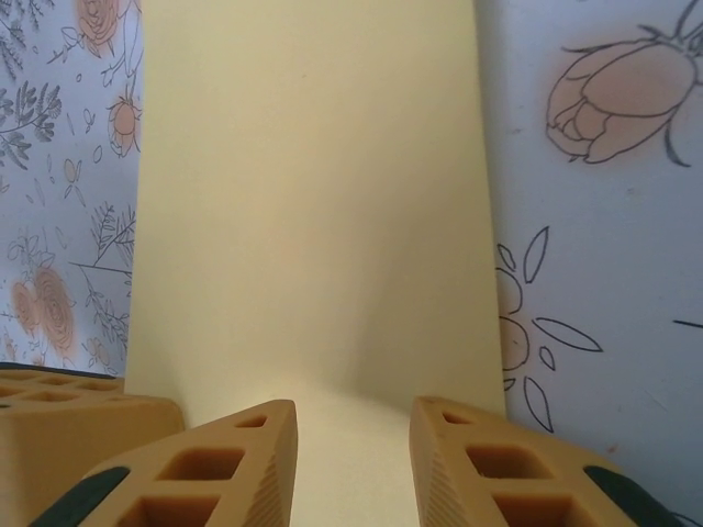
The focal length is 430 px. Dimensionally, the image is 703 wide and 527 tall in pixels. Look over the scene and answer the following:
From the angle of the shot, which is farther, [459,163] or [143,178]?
[143,178]

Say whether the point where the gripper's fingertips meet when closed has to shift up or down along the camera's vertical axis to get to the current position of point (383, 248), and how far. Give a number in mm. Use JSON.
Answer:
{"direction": "up", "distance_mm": 37}

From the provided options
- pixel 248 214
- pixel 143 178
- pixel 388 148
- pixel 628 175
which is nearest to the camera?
pixel 628 175

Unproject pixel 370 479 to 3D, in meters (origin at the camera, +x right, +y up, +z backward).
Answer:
(0.004, -0.053, -0.104)

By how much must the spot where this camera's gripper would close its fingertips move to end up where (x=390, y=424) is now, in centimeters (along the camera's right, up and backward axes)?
(0.8, -0.3, -0.5)

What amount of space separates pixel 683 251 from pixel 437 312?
4.1 centimetres

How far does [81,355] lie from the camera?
0.20 meters

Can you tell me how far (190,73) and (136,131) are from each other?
3.5 centimetres

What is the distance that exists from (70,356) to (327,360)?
0.544 ft

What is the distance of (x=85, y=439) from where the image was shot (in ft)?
0.33

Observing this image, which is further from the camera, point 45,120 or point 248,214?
point 45,120

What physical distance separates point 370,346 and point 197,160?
2.81 inches

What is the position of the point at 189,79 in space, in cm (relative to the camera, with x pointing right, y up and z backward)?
(-4.4, 5.0, -11.7)

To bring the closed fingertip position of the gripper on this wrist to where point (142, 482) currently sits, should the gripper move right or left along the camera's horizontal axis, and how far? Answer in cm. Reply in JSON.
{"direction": "left", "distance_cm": 3.0}

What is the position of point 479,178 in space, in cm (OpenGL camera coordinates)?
(2.3, 1.5, -7.7)

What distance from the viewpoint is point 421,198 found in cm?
8.4

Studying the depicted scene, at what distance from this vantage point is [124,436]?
0.11 m

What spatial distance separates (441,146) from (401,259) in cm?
2.3

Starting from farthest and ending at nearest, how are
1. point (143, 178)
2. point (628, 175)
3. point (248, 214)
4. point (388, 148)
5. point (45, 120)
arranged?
point (45, 120) > point (143, 178) > point (248, 214) > point (388, 148) > point (628, 175)

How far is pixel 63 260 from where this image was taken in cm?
19.1

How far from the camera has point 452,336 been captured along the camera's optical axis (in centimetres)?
8.5

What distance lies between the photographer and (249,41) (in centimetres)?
10.2

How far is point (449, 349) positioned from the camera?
0.09m

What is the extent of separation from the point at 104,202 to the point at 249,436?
4.89 inches

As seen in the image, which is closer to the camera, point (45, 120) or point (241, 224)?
point (241, 224)

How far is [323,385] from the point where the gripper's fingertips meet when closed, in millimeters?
16

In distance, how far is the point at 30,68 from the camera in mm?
175
